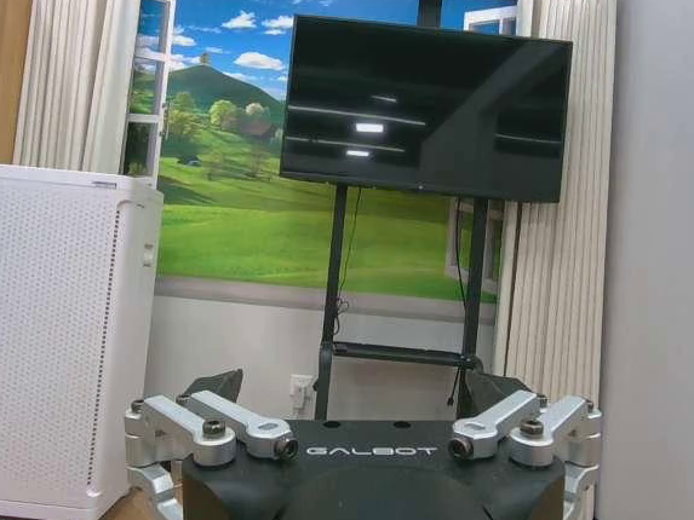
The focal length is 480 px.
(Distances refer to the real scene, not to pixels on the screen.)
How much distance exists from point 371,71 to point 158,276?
1.11 meters

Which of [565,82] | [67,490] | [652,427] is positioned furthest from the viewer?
[565,82]

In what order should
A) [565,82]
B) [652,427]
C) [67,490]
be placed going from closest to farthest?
1. [67,490]
2. [652,427]
3. [565,82]

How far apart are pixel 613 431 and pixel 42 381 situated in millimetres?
1830

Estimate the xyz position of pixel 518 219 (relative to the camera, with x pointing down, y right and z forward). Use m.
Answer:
(-0.148, 0.627, 1.758)

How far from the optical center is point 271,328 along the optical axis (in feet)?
6.08

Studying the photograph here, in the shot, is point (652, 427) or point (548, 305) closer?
point (652, 427)

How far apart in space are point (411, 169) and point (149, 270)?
0.94m

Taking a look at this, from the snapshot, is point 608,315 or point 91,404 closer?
point 91,404

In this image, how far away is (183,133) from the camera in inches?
74.02

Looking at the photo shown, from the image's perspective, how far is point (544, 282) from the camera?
172.1cm

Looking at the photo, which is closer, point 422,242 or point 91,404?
point 91,404

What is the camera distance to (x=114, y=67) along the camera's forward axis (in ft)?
5.76

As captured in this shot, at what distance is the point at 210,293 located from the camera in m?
1.86

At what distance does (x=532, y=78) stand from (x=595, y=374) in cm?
106.1

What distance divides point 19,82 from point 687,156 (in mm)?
2249

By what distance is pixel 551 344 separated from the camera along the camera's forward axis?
5.603ft

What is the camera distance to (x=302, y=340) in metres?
1.85

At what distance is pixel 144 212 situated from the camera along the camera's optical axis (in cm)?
147.6

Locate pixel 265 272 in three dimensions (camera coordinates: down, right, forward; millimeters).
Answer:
(51, -320, 1860)

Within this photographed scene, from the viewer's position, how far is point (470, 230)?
1.87m

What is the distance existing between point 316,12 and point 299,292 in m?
1.11

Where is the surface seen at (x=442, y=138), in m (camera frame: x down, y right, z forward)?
(-0.412, 0.323, 1.628)
